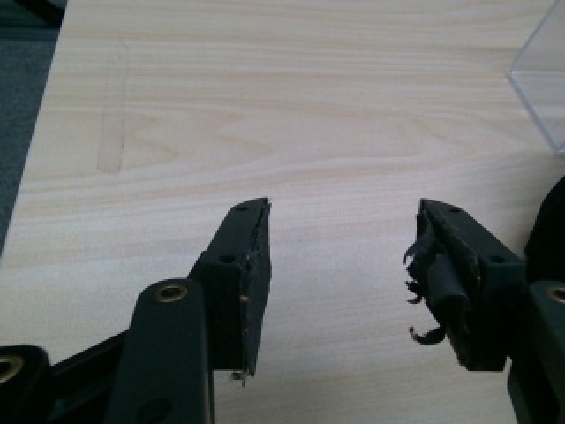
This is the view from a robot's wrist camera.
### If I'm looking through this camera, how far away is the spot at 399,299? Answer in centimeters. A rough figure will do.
15 centimeters from the camera.

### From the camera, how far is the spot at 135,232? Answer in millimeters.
It's roughly 155 millimeters from the lens.

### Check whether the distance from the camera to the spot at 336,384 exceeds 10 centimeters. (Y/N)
Y

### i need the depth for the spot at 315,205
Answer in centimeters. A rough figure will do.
About 17 centimeters from the camera.

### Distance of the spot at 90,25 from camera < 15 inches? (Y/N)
Y

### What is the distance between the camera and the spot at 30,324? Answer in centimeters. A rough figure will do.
About 13 centimeters from the camera.

